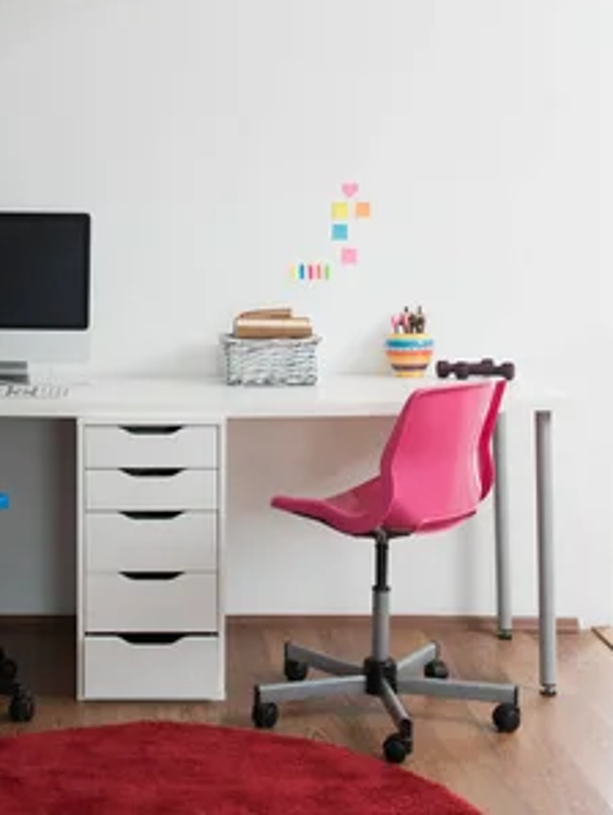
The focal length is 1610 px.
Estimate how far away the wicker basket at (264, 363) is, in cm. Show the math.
Edge pixels: (223, 360), (318, 361)
Physical size ≈ 25.4 cm
Size in pixels = √((318 - 223)² + (361 - 360)²) = 95 px
Depth = focal length × physical size / size in pixels = 1610 × 25.4 / 95 = 430.5 cm
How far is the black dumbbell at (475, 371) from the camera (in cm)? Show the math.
Edge pixels: (435, 367), (515, 370)
Physical size ≈ 21.6 cm
Size in pixels = √((515 - 435)² + (370 - 367)²) = 80 px
Depth = focal length × physical size / size in pixels = 1610 × 21.6 / 80 = 434.7 cm
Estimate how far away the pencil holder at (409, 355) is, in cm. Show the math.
Edge pixels: (385, 355), (433, 355)
Physical size ≈ 13.1 cm
Size in pixels = 433 - 385 = 48 px
Depth = focal length × physical size / size in pixels = 1610 × 13.1 / 48 = 439.4 cm
